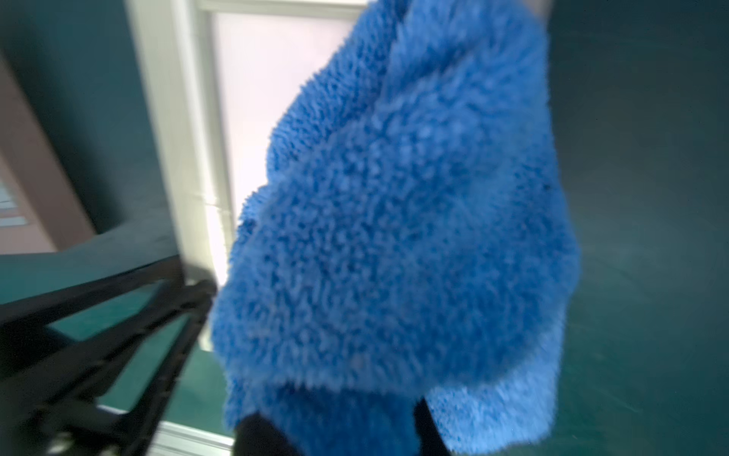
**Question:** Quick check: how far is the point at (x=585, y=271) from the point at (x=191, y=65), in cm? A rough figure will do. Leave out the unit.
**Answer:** 20

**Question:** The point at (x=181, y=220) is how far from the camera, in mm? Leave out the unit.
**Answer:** 145

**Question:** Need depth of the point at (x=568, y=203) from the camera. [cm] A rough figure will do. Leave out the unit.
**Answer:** 11

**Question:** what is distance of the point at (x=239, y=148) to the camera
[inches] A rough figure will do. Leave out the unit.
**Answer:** 5

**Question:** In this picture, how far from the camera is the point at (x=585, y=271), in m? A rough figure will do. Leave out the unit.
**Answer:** 0.12

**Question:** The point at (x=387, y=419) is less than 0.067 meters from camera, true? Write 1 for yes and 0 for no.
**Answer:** 1

